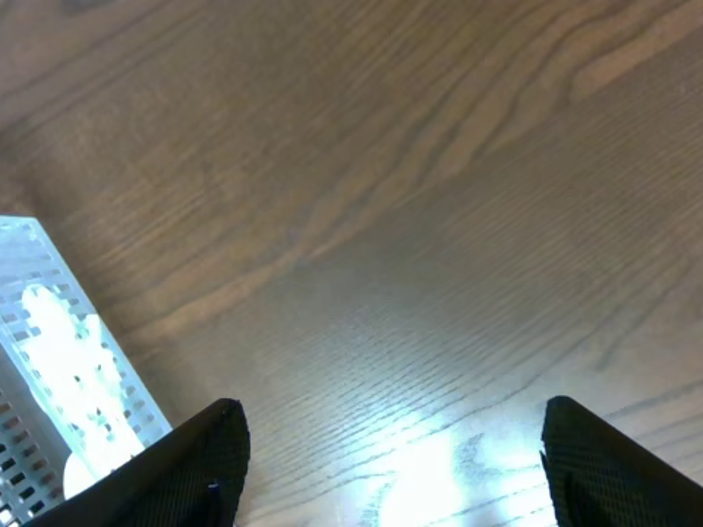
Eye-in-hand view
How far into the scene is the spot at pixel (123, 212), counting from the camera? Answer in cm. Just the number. 38.4
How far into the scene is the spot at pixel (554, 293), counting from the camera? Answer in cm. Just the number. 33.6
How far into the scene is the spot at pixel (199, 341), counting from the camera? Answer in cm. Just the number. 38.8
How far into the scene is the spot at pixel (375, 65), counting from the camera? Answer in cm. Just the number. 33.7
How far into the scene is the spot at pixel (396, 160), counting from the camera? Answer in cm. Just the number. 34.3
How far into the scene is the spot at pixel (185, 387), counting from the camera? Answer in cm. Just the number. 39.6
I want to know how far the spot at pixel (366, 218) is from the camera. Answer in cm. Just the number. 35.2
